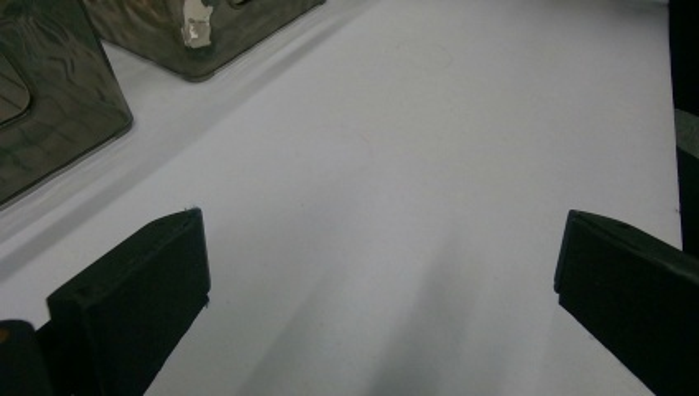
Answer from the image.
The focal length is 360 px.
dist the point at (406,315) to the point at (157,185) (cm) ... 12
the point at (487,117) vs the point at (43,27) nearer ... point at (43,27)
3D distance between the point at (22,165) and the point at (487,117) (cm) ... 23
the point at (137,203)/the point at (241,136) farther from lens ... point at (241,136)
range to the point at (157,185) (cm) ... 16
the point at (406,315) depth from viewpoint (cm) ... 14
